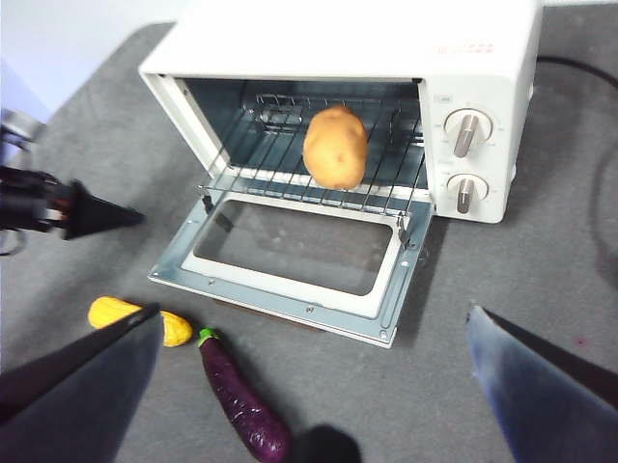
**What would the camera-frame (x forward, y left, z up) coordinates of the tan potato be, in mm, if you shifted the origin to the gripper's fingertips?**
273, -18, 111

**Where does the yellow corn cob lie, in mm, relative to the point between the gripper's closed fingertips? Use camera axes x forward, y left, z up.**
360, 235, -63

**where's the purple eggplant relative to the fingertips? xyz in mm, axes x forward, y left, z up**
235, 44, -147

